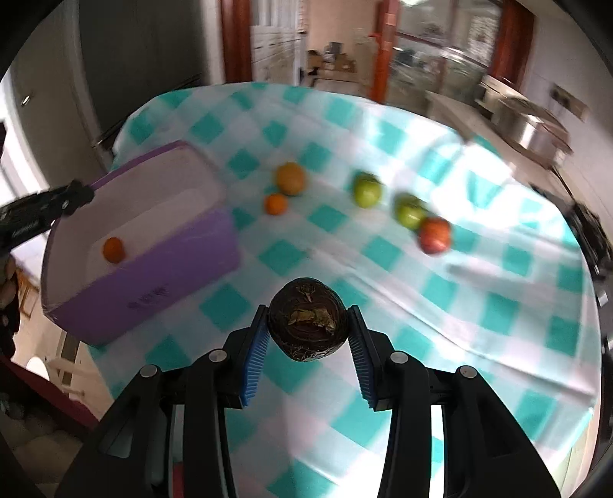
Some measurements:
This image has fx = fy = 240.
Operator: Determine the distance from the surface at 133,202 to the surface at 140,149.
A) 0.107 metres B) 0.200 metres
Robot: A
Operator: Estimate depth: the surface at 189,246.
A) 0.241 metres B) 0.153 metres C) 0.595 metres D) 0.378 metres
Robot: A
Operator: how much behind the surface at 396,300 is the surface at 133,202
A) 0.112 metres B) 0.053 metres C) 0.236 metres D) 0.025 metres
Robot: B
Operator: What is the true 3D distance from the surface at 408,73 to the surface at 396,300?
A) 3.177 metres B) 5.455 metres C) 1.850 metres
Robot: C
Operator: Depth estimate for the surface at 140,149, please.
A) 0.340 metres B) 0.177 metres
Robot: A
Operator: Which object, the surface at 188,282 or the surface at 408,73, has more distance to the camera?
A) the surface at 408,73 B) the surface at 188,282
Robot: A
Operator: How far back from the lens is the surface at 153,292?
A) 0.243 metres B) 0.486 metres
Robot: A
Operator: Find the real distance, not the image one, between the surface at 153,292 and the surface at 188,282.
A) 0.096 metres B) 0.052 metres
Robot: B
